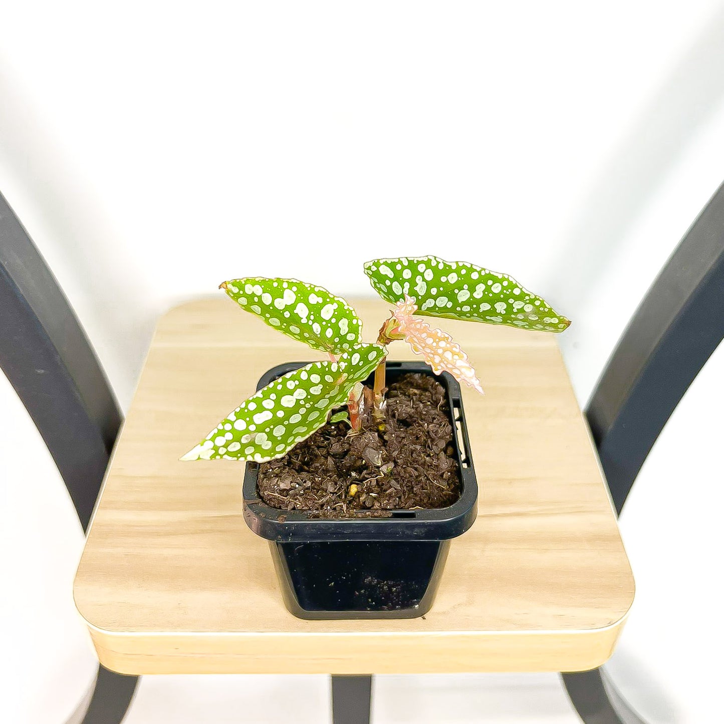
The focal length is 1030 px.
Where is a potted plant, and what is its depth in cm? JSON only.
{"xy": [364, 436], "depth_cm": 48.7}
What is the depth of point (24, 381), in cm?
57.6
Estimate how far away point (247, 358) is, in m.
0.65
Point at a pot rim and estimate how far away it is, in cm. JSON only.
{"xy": [374, 525], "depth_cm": 44.6}
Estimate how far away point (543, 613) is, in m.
0.50
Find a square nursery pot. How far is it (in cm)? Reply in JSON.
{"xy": [365, 544], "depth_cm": 45.9}
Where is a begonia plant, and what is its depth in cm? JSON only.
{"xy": [360, 357], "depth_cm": 41.9}
